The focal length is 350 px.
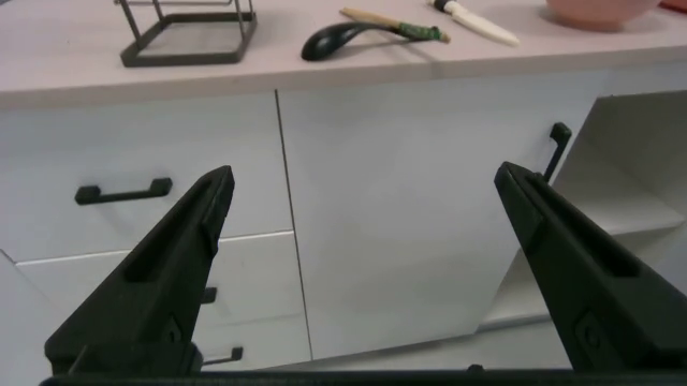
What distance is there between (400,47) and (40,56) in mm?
386

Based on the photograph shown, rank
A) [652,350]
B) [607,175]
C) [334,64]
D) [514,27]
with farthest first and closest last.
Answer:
[607,175]
[514,27]
[334,64]
[652,350]

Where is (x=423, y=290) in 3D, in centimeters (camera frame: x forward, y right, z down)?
(63.9, 15.1, 16.7)

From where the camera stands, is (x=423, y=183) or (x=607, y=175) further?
(x=607, y=175)

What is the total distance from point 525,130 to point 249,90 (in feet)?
1.091

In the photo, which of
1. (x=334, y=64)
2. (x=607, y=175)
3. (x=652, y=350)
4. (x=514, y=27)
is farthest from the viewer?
(x=607, y=175)

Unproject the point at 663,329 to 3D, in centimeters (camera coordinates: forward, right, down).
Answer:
(6.7, 6.2, 2.5)

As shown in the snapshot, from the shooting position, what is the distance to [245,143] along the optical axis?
1.277 feet

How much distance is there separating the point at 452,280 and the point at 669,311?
594mm

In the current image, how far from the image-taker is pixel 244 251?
50.4 cm

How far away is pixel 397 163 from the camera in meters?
0.438

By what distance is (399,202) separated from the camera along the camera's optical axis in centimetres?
48.3

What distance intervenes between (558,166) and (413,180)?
213mm

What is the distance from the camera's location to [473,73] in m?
0.358

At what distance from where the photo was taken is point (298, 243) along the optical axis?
1.670 feet

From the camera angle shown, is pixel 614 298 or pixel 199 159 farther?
pixel 199 159

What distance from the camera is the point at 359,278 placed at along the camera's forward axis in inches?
23.11

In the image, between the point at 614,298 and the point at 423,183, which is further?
the point at 423,183

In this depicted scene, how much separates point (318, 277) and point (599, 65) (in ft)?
1.507

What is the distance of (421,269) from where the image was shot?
0.596 m

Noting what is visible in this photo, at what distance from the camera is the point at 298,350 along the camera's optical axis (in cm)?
73.2

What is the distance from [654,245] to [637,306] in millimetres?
909

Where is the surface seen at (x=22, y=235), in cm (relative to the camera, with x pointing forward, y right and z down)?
(43.8, -39.8, 4.6)
